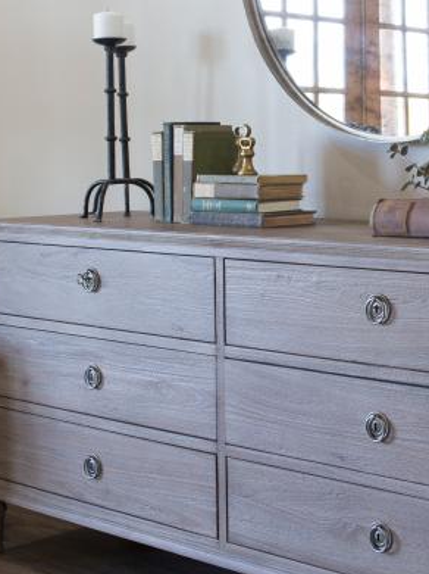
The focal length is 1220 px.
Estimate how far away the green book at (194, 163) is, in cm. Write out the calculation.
Endpoints: (187, 122), (187, 221)
Physical size ≈ 22.1 cm
Size in the image = 221 - 122 = 99 px
Distance from the camera = focal length * physical size / size in the image = 1220 * 22.1 / 99 = 272.3 cm
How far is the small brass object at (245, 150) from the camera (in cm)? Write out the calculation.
Endpoints: (243, 124), (245, 177)
Physical size ≈ 11.6 cm
Size in the image = sqrt((245 - 243)^2 + (177 - 124)^2) = 53 px
Distance from the camera = focal length * physical size / size in the image = 1220 * 11.6 / 53 = 267.0 cm
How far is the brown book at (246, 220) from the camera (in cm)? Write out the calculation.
Endpoints: (191, 220), (315, 219)
Physical size ≈ 25.9 cm
Size in the image = sqrt((315 - 191)^2 + (220 - 219)^2) = 124 px
Distance from the camera = focal length * physical size / size in the image = 1220 * 25.9 / 124 = 254.8 cm
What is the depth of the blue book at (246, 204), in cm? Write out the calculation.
Endpoints: (192, 204), (300, 208)
Physical size ≈ 22.8 cm
Size in the image = sqrt((300 - 192)^2 + (208 - 204)^2) = 108 px
Distance from the camera = focal length * physical size / size in the image = 1220 * 22.8 / 108 = 257.6 cm
